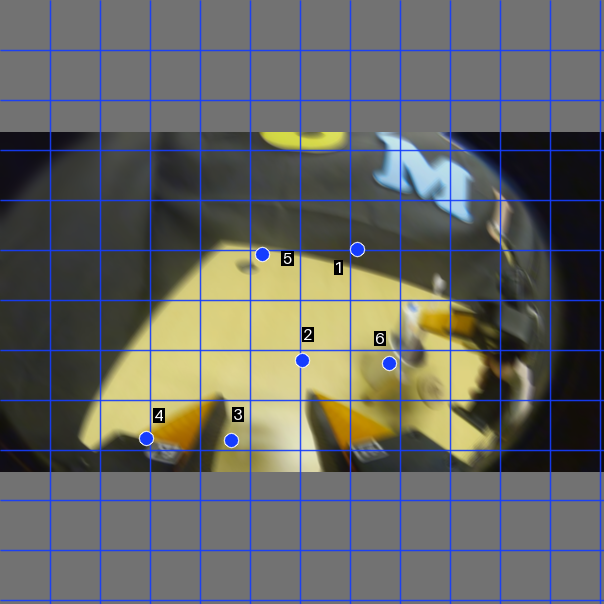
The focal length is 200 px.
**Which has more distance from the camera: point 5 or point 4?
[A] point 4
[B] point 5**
[B]

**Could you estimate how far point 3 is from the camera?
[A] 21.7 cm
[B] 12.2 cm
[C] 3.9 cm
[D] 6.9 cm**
[A]

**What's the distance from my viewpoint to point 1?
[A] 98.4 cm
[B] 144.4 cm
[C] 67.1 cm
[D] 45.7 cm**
[C]

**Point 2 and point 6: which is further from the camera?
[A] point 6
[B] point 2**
[B]

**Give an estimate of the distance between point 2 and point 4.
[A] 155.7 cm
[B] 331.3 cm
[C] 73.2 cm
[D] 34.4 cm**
[D]

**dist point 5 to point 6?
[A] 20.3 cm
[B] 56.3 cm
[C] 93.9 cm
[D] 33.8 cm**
[B]

